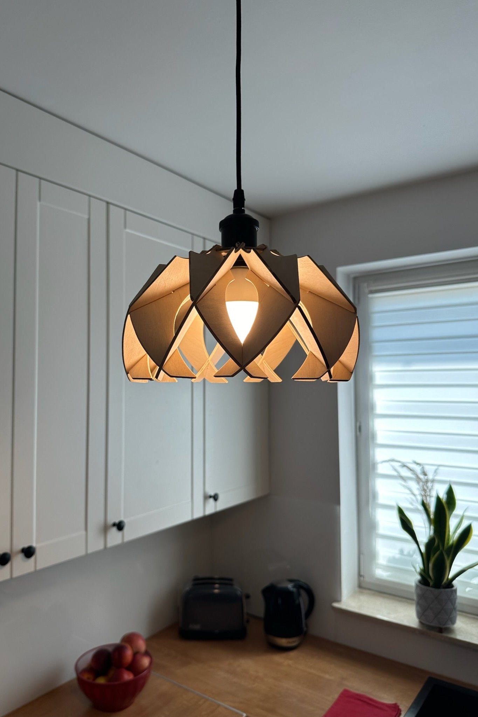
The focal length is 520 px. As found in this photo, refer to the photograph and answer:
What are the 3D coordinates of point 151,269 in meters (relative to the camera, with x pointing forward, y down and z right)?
(1.73, -0.30, -0.29)

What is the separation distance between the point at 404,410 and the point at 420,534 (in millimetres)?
496

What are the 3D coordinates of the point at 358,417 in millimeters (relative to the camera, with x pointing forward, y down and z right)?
(2242, 257, 518)

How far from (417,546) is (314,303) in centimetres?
164

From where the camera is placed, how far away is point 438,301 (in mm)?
2072

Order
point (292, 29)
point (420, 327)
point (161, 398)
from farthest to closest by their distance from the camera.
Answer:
point (420, 327) → point (161, 398) → point (292, 29)

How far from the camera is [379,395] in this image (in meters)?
2.20

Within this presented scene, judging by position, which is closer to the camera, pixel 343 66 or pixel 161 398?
pixel 343 66

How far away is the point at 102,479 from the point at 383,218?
142 cm

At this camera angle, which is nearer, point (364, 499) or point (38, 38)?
point (38, 38)

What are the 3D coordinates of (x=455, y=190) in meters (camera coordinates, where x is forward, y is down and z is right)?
(1.87, -0.61, 0.78)

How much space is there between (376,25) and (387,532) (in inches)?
71.1

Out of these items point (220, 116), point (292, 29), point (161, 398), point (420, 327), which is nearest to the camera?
point (292, 29)

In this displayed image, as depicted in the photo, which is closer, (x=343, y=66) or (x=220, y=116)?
(x=343, y=66)

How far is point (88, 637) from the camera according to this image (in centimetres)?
180

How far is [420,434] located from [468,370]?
0.32 metres

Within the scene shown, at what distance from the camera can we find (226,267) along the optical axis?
69 centimetres

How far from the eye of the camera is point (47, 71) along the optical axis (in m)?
1.26

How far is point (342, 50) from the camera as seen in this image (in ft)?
3.89

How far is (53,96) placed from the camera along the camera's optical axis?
137cm

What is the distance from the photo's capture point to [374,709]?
1550 mm

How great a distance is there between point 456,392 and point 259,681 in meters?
1.26

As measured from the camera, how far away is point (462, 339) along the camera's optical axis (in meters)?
2.01
